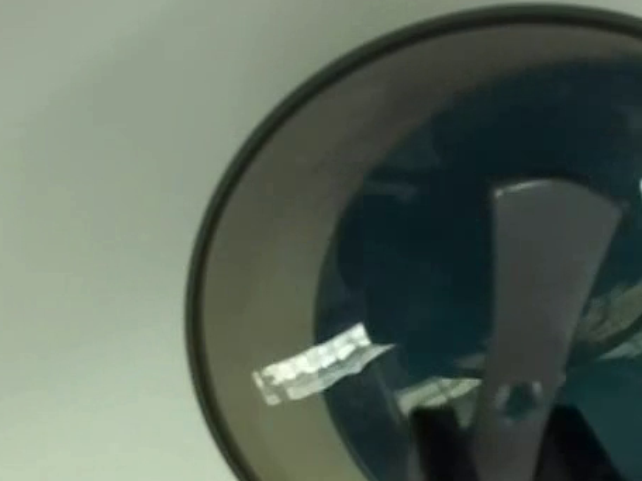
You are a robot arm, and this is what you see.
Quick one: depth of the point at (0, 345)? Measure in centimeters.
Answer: 26.1 cm.
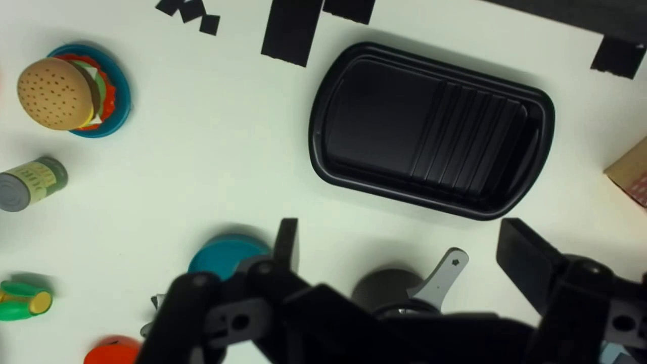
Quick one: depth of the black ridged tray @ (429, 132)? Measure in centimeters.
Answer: 41.5 cm.
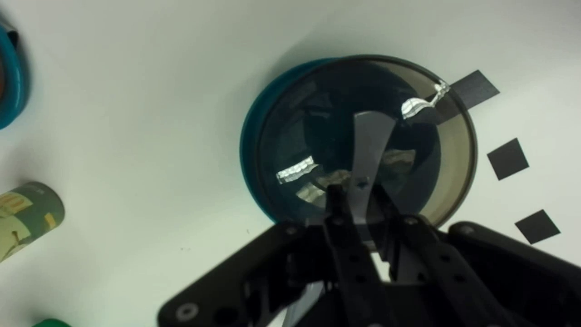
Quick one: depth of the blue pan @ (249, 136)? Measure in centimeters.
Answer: 19.4 cm.
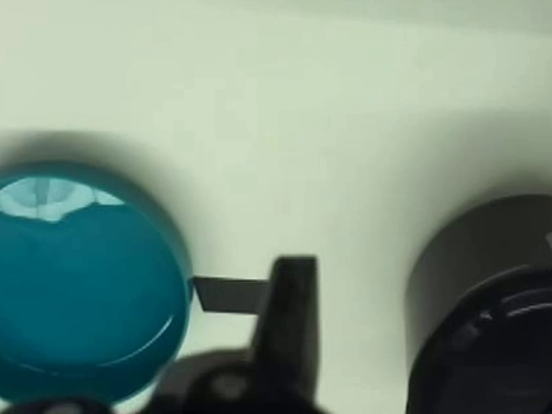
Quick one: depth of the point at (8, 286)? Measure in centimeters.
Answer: 44.8 cm.
